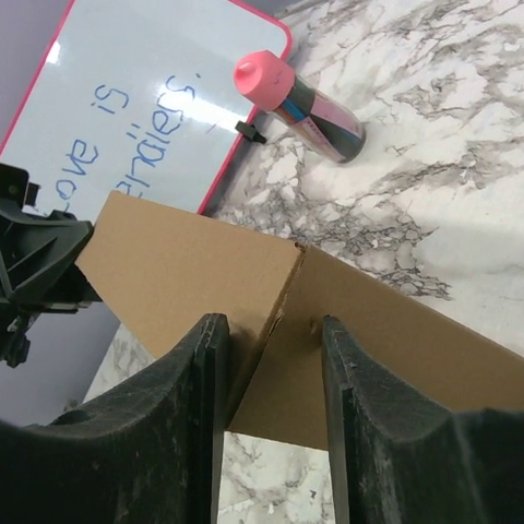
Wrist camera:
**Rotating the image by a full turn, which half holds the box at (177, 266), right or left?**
left

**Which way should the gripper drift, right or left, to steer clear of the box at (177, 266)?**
right

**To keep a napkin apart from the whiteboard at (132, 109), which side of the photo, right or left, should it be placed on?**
right

